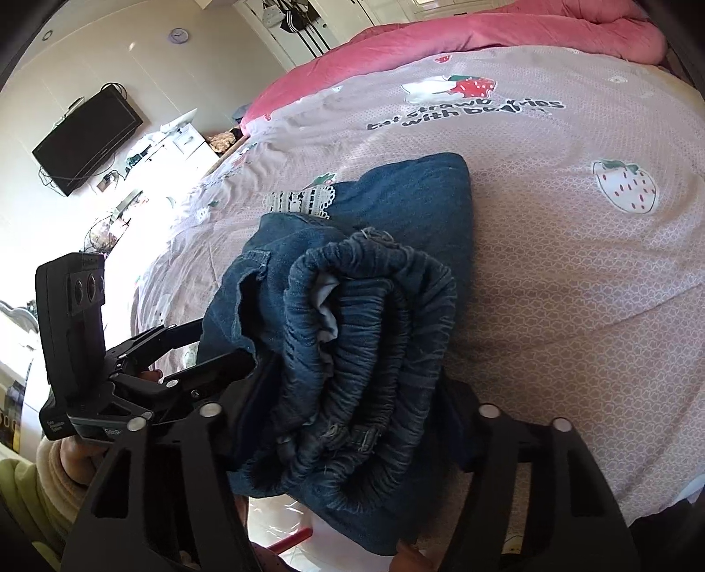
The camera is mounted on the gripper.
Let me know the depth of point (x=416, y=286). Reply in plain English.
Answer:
Relative to the camera, point (x=416, y=286) sits at a depth of 0.085 meters.
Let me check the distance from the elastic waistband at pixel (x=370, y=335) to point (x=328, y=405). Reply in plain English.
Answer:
The actual distance between the elastic waistband at pixel (x=370, y=335) and point (x=328, y=405) is close to 0.030 meters.
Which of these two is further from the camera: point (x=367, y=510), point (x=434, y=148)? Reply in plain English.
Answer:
In terms of distance to the camera, between point (x=367, y=510) and point (x=434, y=148) the larger belongs to point (x=434, y=148).
